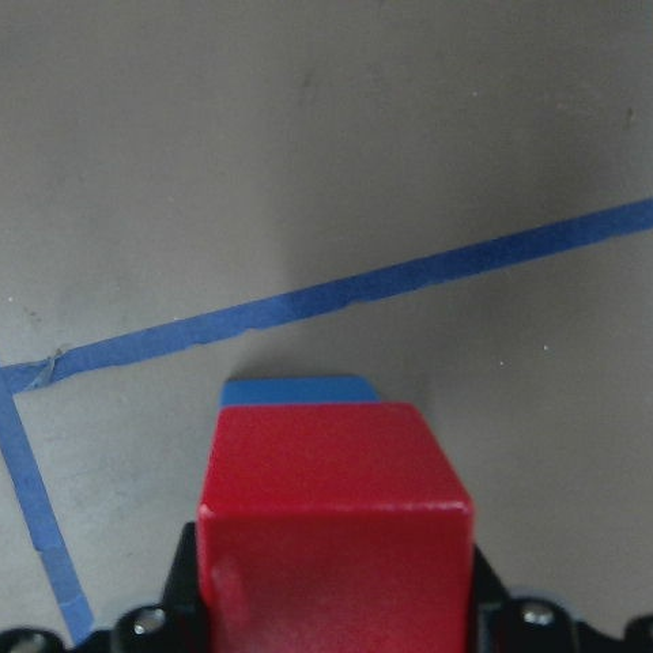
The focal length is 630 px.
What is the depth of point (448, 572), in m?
0.117
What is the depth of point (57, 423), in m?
0.214
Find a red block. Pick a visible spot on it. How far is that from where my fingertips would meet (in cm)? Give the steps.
Where the fingertips would meet: pixel (321, 554), depth ≈ 16.0 cm
Red block: pixel (333, 536), depth ≈ 11.6 cm
Ahead = object depth - fingertip depth = 11.6 - 16.0 = -4.4 cm
Right of the fingertips ≈ -0.1 cm
Down from the fingertips ≈ -1.9 cm
Straight-line distance = sqrt(ahead^2 + right^2 + down^2) = sqrt((-4.4)^2 + (-0.1)^2 + (-1.9)^2) = 4.8 cm
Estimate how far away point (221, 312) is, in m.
0.208
